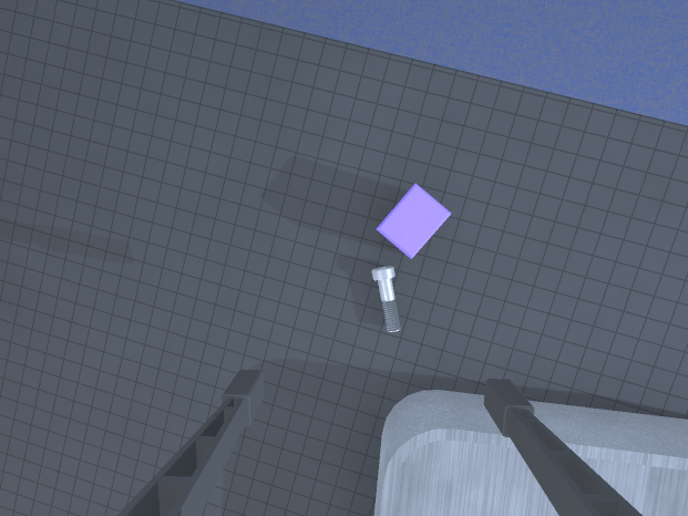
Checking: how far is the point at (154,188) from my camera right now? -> 268 millimetres
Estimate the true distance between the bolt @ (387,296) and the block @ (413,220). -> 59 millimetres
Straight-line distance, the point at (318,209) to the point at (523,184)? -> 143 millimetres
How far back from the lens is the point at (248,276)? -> 266 millimetres
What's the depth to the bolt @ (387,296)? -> 244 millimetres
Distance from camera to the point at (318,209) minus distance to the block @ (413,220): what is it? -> 45 millimetres
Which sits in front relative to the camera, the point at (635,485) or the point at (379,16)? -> the point at (635,485)
